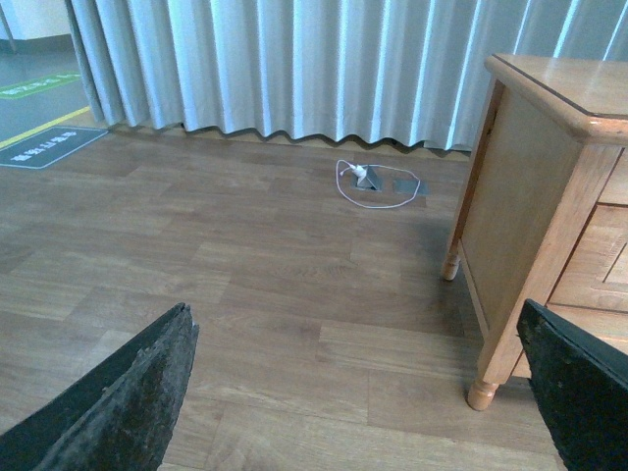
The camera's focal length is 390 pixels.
quick check: the spot at (74, 198) or the spot at (180, 154) closer to cam? Tell me briefly. The spot at (74, 198).
how far is it the spot at (74, 198) to the spot at (383, 99)
(in centimeters) Tell me briefly. roughly 127 centimetres
Depth estimate for the floor socket at (378, 181), please. (in centimeters) Tell me briefly. Somewhere near 151 centimetres.
the spot at (367, 123) further than 400 centimetres from cam no
